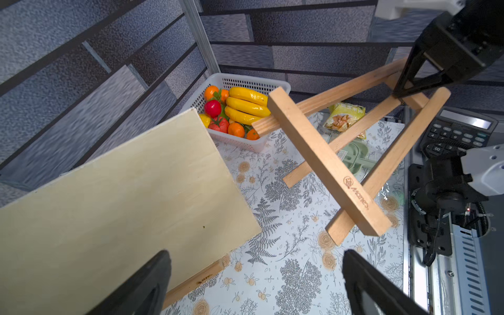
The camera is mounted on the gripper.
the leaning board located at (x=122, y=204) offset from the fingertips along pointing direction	16.4 cm
